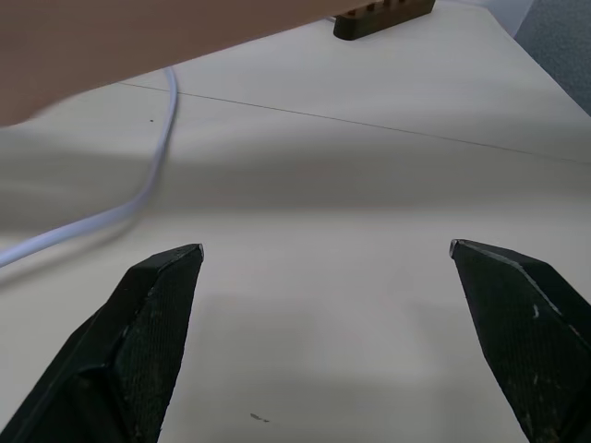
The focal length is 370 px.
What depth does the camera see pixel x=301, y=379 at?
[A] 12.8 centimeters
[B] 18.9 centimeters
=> A
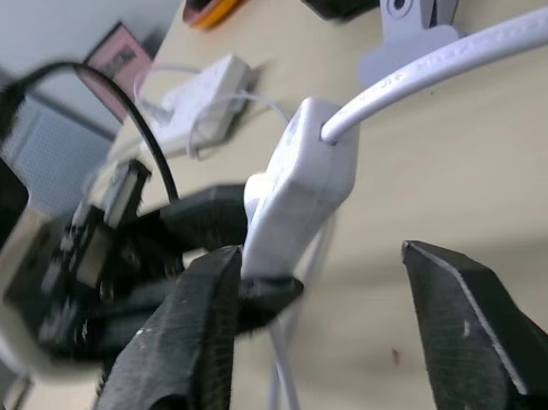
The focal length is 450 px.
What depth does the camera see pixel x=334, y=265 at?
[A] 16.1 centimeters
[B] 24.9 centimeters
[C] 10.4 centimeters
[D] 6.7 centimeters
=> B
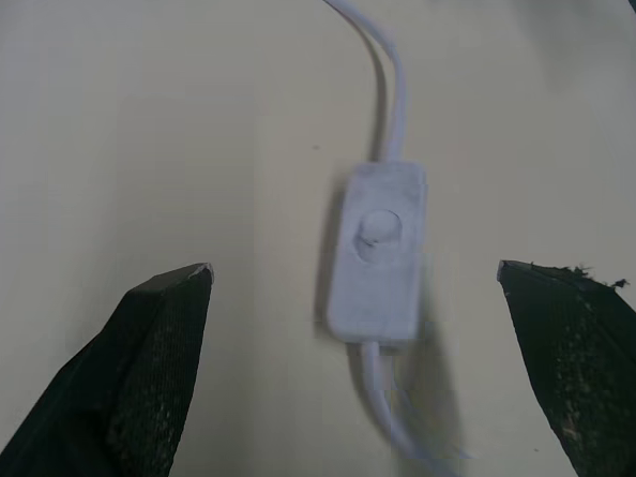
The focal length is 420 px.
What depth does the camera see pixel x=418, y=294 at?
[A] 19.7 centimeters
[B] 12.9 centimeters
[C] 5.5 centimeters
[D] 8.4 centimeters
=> B
